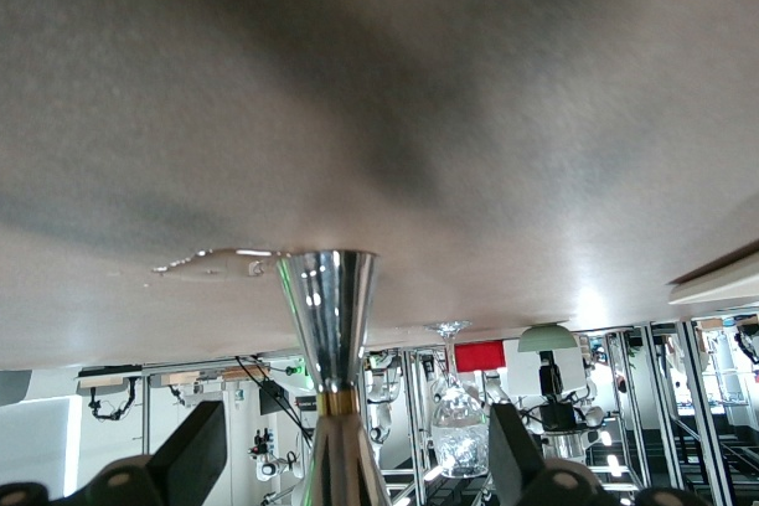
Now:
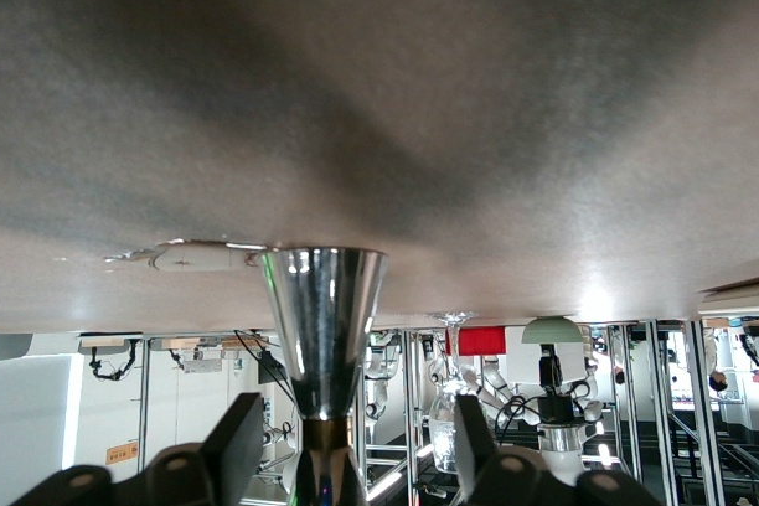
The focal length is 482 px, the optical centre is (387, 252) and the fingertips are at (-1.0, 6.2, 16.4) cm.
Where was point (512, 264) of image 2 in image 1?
[502, 261]
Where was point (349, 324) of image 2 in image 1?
[351, 312]
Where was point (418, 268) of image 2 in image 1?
[412, 271]
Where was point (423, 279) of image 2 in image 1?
[417, 284]
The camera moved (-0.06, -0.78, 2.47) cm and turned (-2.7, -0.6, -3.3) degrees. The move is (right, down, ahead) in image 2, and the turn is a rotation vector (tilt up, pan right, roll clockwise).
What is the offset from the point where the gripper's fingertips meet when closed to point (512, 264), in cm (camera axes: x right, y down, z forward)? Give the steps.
Match in image 1: (502, 261)
Lens distortion: small
With the camera's turn undone = (502, 261) rotated by (2.7, 0.6, 3.3) degrees = (507, 245)
Disparity in y = 245 − 264 = -19 px
Pixels from centre = 245 − 252 = -7 px
Depth = (focal length × move down − pixels from centre × move ahead) / disparity = (482 × (-0.78) − (-7) × 2.47) / (-19) = (-375.96 − (-17.29)) / (-19) = -358.67 / (-19) = 18.9 cm
Right of the camera = (x − centre x) × depth / focal length = (512 − 387) × 18.9 / 482 = 4.9 cm
Down from the camera = (y − centre y) × depth / focal length = (264 − 252) × 18.9 / 482 = 0.5 cm
Offset = (right, down, depth) − fingertips = (4.9, 0.5, 18.9) − (-1.0, 6.2, 16.4) = (5.9, -5.7, 2.5) cm
Between the fingers? no
